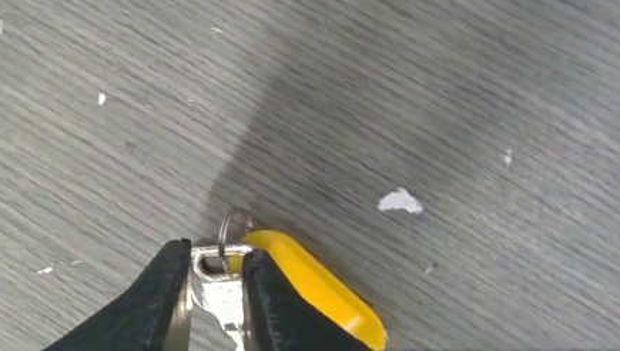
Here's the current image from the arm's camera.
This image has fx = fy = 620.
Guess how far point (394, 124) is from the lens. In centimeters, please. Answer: 15.6 cm
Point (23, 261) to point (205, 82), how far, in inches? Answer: 3.1 in
